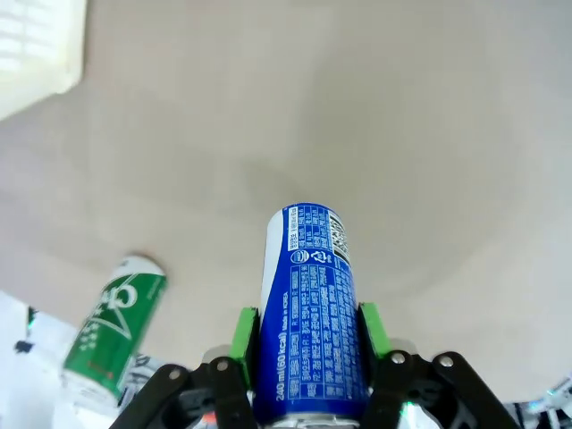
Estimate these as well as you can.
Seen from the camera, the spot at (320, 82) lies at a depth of 18.6 cm.
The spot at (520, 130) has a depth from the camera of 18.5 cm.
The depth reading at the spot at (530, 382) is 40.6 cm.
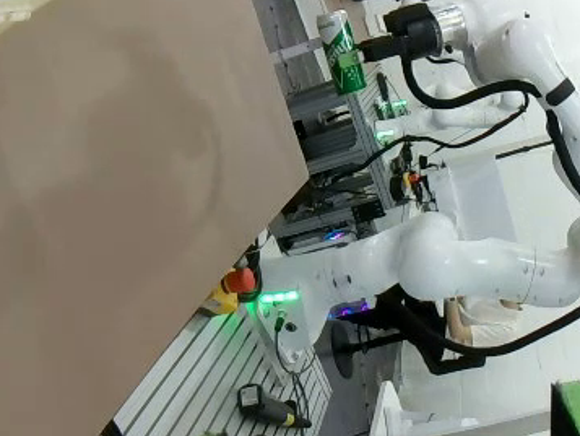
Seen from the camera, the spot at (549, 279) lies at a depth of 99.4 cm.
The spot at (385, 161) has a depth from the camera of 289.5 cm.
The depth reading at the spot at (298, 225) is 324.9 cm.
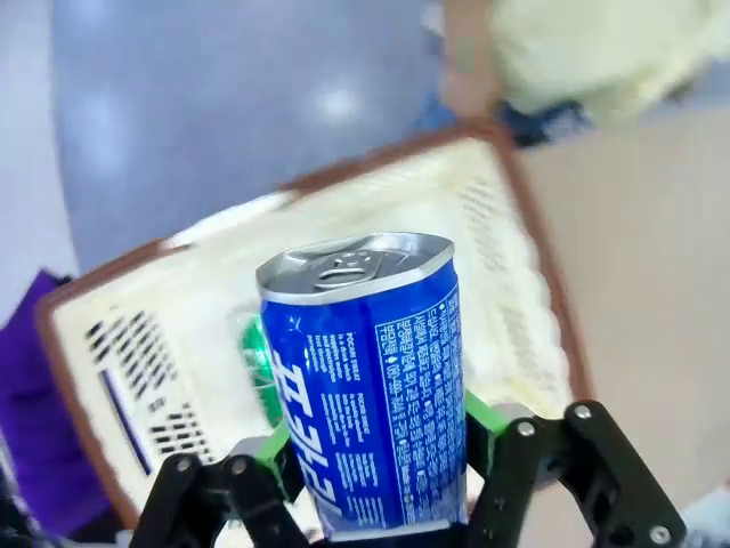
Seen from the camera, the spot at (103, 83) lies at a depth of 124.0 cm.
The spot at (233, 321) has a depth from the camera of 46.1 cm.
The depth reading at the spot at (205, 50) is 122.8 cm.
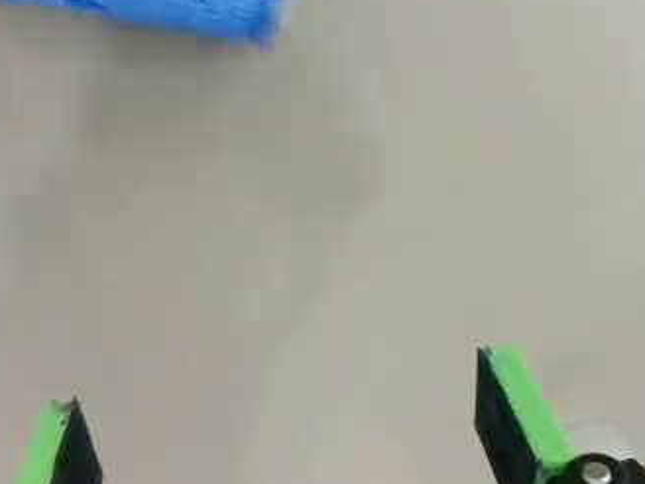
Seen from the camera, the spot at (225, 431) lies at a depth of 34.5 cm.
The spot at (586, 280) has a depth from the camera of 38.6 cm.
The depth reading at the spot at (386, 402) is 36.7 cm.
